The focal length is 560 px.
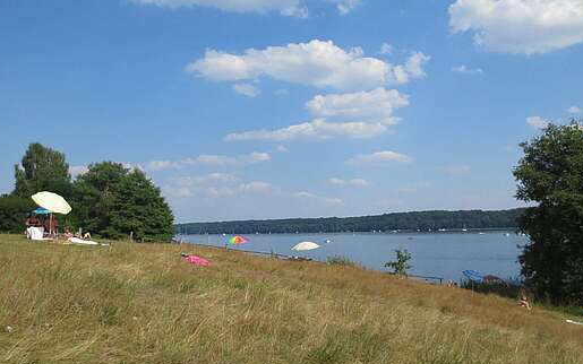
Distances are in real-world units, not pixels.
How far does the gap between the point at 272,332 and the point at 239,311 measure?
955mm

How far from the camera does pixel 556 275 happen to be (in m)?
30.4

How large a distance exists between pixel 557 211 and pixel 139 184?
56.1 m

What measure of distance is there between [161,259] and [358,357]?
27.4 ft

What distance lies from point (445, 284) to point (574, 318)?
6.06 m

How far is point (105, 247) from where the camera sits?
57.0 feet

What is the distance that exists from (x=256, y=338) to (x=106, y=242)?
24946 mm

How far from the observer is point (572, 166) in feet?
100

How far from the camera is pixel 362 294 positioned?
48.1ft

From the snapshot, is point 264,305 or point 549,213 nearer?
point 264,305

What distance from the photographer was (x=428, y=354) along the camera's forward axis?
283 inches

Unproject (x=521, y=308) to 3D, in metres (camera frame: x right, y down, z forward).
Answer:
(8.77, 4.82, 21.25)

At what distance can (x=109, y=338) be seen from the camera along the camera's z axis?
564 cm

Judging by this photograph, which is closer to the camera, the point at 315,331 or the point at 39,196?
the point at 315,331

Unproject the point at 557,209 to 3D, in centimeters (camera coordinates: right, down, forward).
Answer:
(1433, 150, 3006)

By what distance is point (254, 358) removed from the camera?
5735 millimetres

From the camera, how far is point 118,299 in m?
7.19

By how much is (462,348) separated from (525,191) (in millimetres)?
26443

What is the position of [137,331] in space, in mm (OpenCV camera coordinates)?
(-1644, 1601, 5925)

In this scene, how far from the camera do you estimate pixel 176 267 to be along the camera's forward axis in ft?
41.7

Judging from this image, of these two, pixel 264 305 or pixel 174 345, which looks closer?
pixel 174 345

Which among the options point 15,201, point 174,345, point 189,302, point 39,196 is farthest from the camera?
point 15,201

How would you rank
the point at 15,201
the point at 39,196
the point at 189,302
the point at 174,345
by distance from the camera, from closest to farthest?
the point at 174,345 < the point at 189,302 < the point at 39,196 < the point at 15,201
